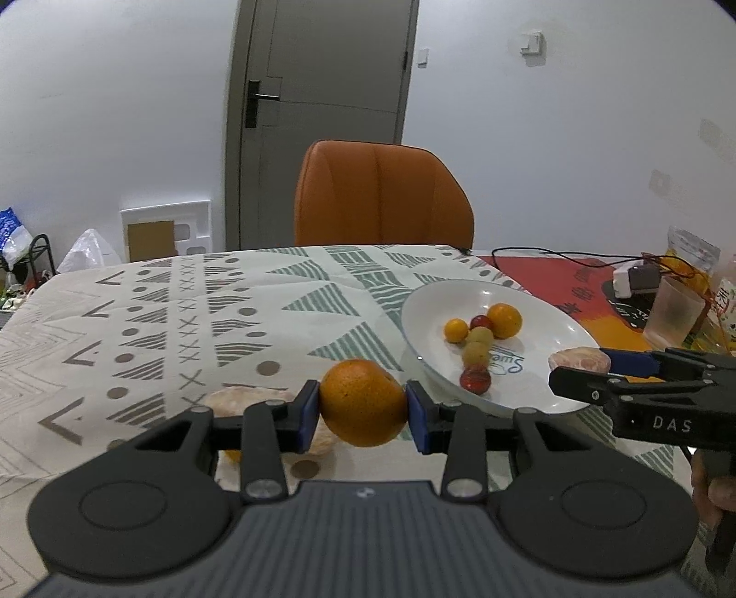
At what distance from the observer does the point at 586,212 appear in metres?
0.782

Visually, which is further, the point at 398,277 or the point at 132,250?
the point at 132,250

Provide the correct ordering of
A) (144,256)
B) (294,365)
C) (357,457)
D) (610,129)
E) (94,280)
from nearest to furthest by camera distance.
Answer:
(357,457)
(294,365)
(94,280)
(610,129)
(144,256)

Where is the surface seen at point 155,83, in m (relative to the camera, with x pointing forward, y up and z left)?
(1.057, 0.989, 0.931)

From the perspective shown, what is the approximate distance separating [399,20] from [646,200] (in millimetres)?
1483

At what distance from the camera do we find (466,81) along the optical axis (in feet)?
3.665

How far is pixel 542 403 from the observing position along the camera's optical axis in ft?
0.834

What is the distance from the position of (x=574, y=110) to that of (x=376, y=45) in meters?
1.095

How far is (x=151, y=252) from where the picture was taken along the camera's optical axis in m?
1.373

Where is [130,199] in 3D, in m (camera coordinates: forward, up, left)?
(1.268, 0.502, 1.096)

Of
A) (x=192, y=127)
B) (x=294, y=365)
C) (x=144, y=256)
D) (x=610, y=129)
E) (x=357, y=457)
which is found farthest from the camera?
(x=144, y=256)

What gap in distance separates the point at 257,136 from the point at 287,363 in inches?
57.21

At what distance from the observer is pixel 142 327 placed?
0.936ft

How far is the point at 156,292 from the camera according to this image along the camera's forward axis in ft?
1.128

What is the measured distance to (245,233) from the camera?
158.3 cm

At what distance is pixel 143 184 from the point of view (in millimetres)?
1265

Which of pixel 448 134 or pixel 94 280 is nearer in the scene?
pixel 94 280

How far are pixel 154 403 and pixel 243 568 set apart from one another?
0.710ft

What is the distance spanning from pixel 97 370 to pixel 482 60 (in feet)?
4.703

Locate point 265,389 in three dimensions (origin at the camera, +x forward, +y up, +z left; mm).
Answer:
(229, -58, 70)

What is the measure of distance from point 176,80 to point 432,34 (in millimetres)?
1199

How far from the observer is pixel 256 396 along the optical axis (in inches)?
8.51

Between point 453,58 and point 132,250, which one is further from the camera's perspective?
point 132,250
